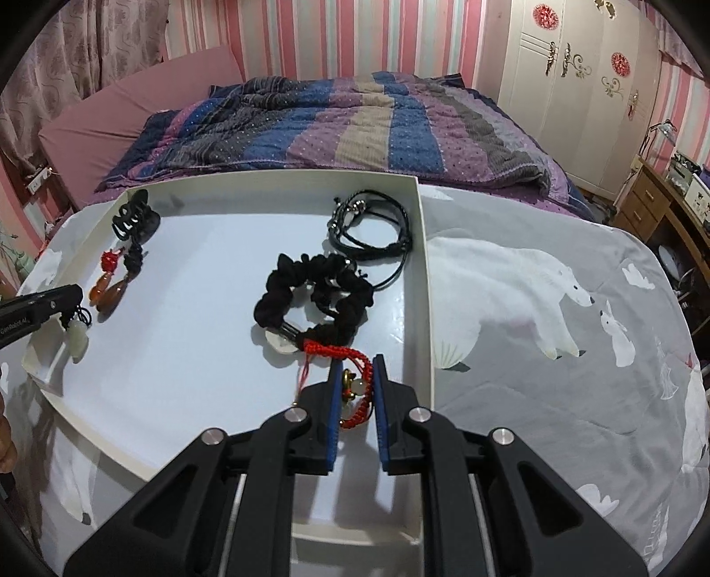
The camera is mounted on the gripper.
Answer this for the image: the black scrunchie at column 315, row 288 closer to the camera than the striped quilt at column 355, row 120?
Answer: Yes
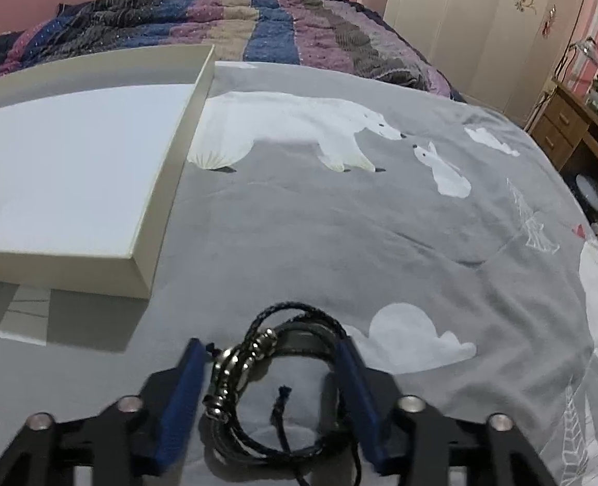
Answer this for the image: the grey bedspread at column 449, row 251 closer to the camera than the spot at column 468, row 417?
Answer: No
